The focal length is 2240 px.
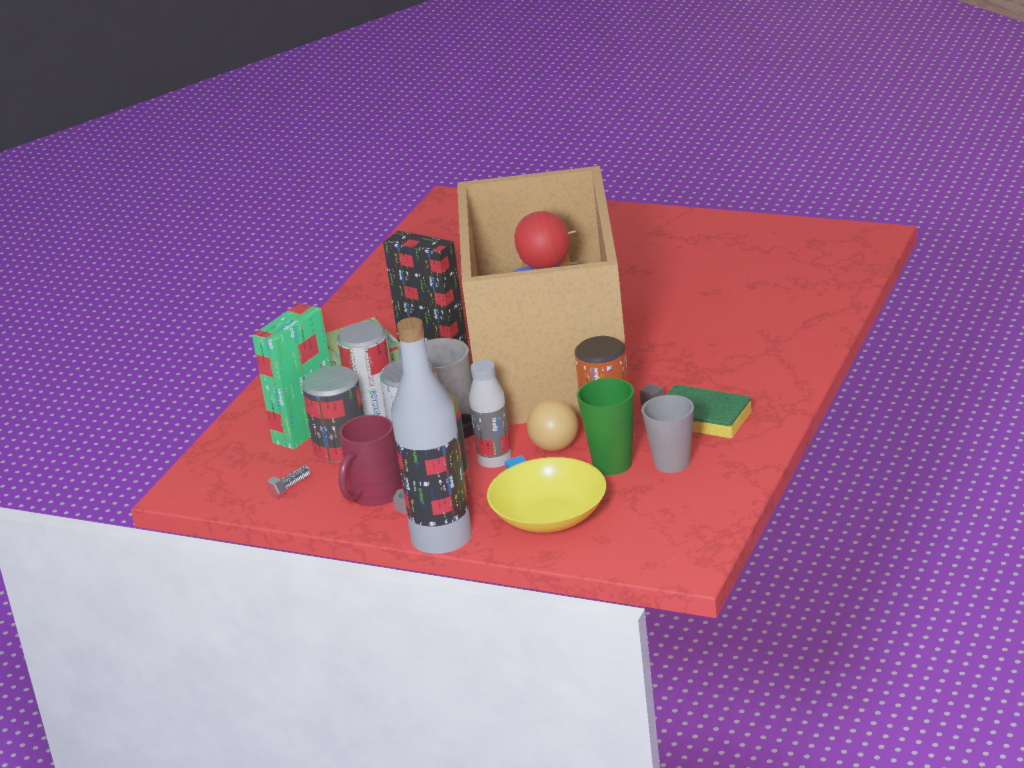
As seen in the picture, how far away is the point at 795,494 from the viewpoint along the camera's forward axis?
4011 mm

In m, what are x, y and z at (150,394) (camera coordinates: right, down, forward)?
(-0.739, 0.021, 4.577)

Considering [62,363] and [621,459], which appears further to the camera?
[62,363]

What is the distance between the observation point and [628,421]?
2806 mm

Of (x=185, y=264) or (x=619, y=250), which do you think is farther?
(x=185, y=264)

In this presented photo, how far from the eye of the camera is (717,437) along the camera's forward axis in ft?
9.484

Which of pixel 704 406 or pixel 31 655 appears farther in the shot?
pixel 704 406

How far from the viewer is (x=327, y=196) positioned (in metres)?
5.302

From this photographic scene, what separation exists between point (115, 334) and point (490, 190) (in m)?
1.898

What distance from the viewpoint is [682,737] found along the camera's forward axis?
3.470 metres

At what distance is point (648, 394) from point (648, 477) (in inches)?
6.71

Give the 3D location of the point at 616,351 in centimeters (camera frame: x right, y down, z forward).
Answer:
(13.4, -4.2, 286.5)

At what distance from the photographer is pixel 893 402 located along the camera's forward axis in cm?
424.1

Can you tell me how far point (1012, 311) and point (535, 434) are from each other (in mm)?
1895

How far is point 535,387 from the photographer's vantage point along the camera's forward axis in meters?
2.946

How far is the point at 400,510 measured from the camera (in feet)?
9.251

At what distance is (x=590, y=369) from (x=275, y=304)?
6.868 ft
